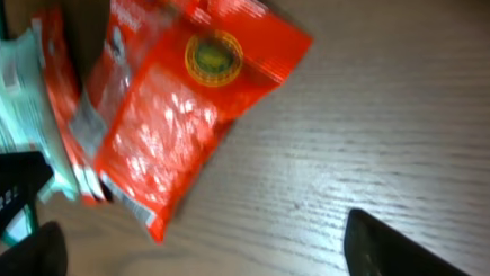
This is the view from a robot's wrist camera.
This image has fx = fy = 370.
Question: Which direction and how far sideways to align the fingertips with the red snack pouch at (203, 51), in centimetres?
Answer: 0.3 cm to the right

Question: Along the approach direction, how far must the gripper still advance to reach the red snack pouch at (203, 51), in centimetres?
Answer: ~10.7 cm

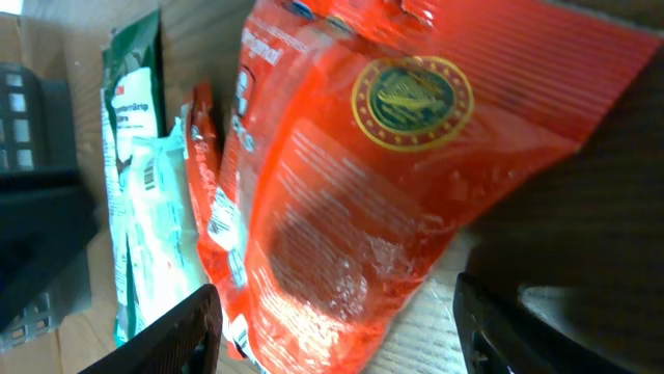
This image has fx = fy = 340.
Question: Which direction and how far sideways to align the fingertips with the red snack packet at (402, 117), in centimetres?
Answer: 1.7 cm to the right

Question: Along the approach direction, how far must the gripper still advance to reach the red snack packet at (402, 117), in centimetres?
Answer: ~0.6 cm

